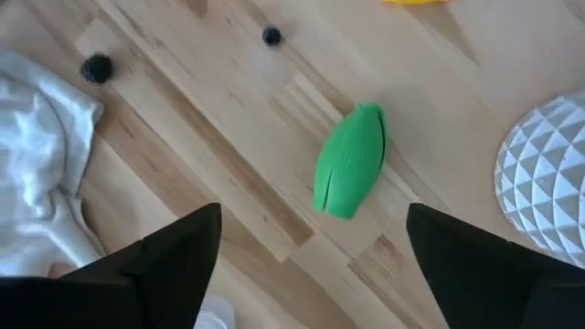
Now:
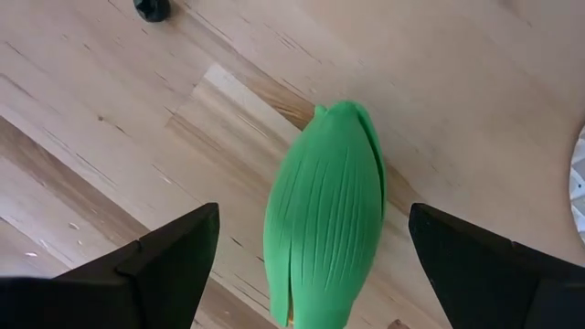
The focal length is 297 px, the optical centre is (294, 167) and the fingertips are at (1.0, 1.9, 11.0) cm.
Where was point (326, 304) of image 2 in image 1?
[344, 199]
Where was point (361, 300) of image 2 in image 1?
[361, 218]
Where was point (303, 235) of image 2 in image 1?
[339, 165]
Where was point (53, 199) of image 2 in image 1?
[197, 138]
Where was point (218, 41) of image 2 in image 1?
[303, 60]
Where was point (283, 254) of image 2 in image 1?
[327, 172]
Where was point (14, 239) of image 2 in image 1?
[175, 162]
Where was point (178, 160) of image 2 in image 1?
[271, 124]
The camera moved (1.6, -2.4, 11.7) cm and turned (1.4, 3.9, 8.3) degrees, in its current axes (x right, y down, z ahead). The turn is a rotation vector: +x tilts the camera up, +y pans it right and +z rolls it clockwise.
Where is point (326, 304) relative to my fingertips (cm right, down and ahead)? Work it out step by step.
Match in image 1: (344, 199)
Lens distortion: small
Corrected for the turn = (344, 199) rotated by (-1.4, -3.9, -8.3) degrees = (328, 200)
Parallax in y = 200 − 304 = -104 px
Pixels from centre = 200 − 167 = 33 px
Depth = (focal length × move down − pixels from centre × move ahead) / parallax = (297 × (-2.4) − 33 × 11.7) / (-104) = (-712.8 − 386.1) / (-104) = -1098.9 / (-104) = 10.6 cm
Right of the camera = (x − centre x) × depth / focal length = (326 − 294) × 10.6 / 297 = 1.1 cm
Down from the camera = (y − centre y) × depth / focal length = (304 − 167) × 10.6 / 297 = 4.9 cm
From the fingertips = (right, down, depth) − fingertips = (1.1, 4.9, 10.6) − (1.0, 1.9, 11.0) = (0.1, 3.0, -0.4) cm
Between the fingers? no
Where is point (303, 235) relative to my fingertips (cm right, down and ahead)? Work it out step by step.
Match in image 1: (339, 165)
Lens distortion: small
Corrected for the turn = (339, 165) rotated by (-1.4, -3.9, -8.3) degrees = (318, 167)
Parallax in y = 167 − 235 = -68 px
Pixels from centre = 167 − 167 = 0 px
Depth = (focal length × move down − pixels from centre × move ahead) / parallax = (297 × (-2.4) − 0 × 11.7) / (-68) = (-712.8 − 0) / (-68) = -712.8 / (-68) = 10.5 cm
Right of the camera = (x − centre x) × depth / focal length = (303 − 294) × 10.5 / 297 = 0.3 cm
Down from the camera = (y − centre y) × depth / focal length = (235 − 167) × 10.5 / 297 = 2.4 cm
From the fingertips = (right, down, depth) − fingertips = (0.3, 2.4, 10.5) − (1.0, 1.9, 11.0) = (-0.7, 0.5, -0.5) cm
Between the fingers? yes
